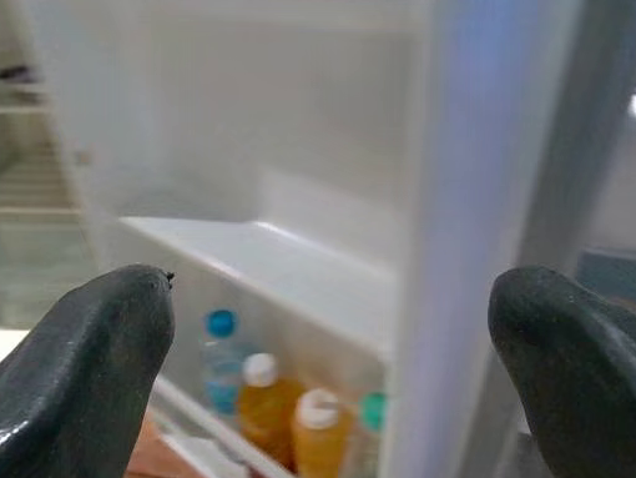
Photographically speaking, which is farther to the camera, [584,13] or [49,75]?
[49,75]

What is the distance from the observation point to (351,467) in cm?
45.9

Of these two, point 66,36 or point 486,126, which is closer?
point 486,126

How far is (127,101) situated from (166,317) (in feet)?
1.288

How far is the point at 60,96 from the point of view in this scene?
1.369ft

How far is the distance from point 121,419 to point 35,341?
0.019 m

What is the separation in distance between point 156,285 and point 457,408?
1.017 ft

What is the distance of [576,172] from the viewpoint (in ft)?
0.844

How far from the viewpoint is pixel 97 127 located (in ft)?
1.437

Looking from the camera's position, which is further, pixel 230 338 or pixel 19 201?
pixel 19 201

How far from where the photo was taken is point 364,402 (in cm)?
41.7

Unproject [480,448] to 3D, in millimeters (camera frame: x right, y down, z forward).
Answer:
(124, 161, 384)

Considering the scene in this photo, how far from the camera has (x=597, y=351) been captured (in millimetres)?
70

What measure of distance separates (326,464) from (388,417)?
0.185 metres

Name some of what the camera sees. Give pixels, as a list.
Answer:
- blue-capped water bottle (218, 356)

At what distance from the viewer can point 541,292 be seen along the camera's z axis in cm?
8.6

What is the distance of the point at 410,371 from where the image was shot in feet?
0.953

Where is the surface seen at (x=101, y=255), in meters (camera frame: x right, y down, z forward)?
(-0.216, 0.017, 0.494)
